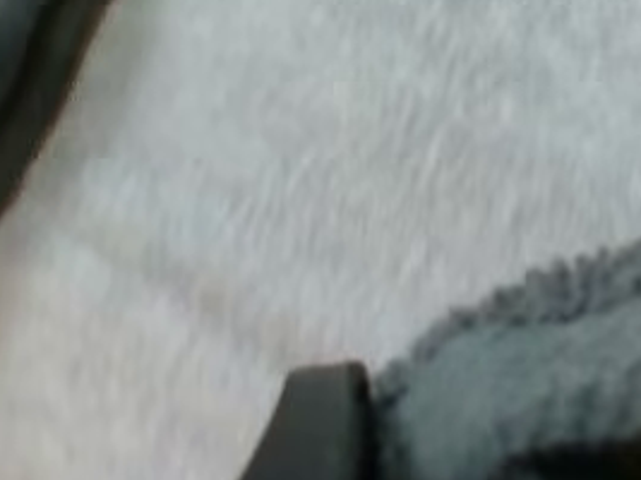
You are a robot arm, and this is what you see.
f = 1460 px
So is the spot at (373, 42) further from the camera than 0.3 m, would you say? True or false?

True.

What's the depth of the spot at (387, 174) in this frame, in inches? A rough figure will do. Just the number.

16

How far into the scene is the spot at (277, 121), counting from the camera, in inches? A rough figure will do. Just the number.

17

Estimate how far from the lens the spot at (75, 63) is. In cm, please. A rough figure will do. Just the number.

47

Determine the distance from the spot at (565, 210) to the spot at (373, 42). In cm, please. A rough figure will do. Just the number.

8

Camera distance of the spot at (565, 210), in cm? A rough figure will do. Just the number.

38

